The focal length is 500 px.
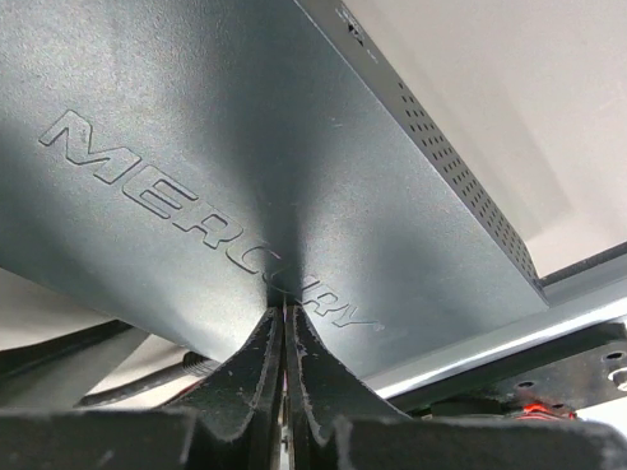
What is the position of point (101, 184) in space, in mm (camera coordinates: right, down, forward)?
(-45, -11, 104)

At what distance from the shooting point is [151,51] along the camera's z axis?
0.08 m

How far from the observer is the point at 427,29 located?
107mm

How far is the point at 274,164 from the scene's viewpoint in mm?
103

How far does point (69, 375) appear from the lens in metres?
0.18

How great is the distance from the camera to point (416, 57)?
11.2cm

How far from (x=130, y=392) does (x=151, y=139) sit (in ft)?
0.55

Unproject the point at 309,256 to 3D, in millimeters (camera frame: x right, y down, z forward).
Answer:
(-1, 6, 129)

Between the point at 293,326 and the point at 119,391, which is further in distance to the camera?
the point at 119,391

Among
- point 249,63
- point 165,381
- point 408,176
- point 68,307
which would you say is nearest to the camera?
point 249,63

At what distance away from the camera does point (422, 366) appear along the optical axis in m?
0.25

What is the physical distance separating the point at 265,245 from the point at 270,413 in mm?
56

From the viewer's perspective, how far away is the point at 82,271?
0.418ft

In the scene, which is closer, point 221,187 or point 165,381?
point 221,187

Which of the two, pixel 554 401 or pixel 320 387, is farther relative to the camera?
pixel 554 401

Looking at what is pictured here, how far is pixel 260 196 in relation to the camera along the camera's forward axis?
110 millimetres

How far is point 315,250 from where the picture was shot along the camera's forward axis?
4.97 inches

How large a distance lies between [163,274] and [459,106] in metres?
0.09

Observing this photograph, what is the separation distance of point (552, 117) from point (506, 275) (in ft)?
0.14

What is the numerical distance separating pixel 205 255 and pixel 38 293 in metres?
0.09

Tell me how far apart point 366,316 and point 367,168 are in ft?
0.20

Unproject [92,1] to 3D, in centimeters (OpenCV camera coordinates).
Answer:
(-3.3, -3.5, 7.4)

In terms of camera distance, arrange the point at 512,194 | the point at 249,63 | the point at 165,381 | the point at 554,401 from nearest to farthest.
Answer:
the point at 249,63 → the point at 512,194 → the point at 165,381 → the point at 554,401
